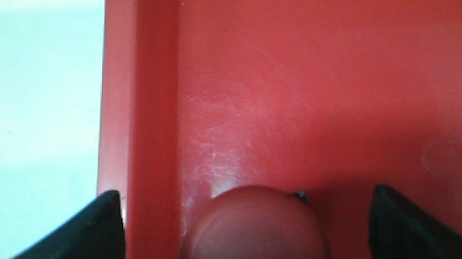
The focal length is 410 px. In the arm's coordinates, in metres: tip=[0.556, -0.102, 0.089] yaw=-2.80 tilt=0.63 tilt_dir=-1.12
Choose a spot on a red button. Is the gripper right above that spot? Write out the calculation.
Red button: pixel (255, 251)
Where the gripper would land: (256, 220)
Gap right in the image ≈ 0.001 m
Gap up in the image ≈ -0.007 m
Image right, in the arm's axes = (cos(yaw), sin(yaw)) = (cos(-2.80), sin(-2.80)) = (-0.942, -0.335)
Image up, in the arm's axes = (-sin(yaw), cos(yaw)) = (0.335, -0.942)
Move = gap right * image right + gap up * image up = 0.001 * (-0.942, -0.335) + (-0.007) * (0.335, -0.942) = (-0.003, 0.006) m
Target = tip + move = (0.556, -0.102) + (-0.003, 0.006) = (0.553, -0.096) m
Length of the move = sqrt((-0.003)^2 + 0.006^2) = 0.007 m
Lined up (within 0.02 m)? 0.007 < 0.02, so yes
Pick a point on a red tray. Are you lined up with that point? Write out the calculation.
Red tray: pixel (332, 66)
Where the gripper would land: (256, 220)
Gap right in the image ≈ 0.032 m
Gap up in the image ≈ 0.067 m
Image right, in the arm's axes = (cos(yaw), sin(yaw)) = (cos(-2.80), sin(-2.80)) = (-0.942, -0.335)
Image up, in the arm's axes = (-sin(yaw), cos(yaw)) = (0.335, -0.942)
Move = gap right * image right + gap up * image up = 0.032 * (-0.942, -0.335) + 0.067 * (0.335, -0.942) = (-0.008, -0.074) m
Target = tip + move = (0.556, -0.102) + (-0.008, -0.074) = (0.548, -0.176) m
Length of the move = sqrt((-0.008)^2 + (-0.074)^2) = 0.074 m
Lined up (within 0.02 m)? 0.074 >= 0.02, so no
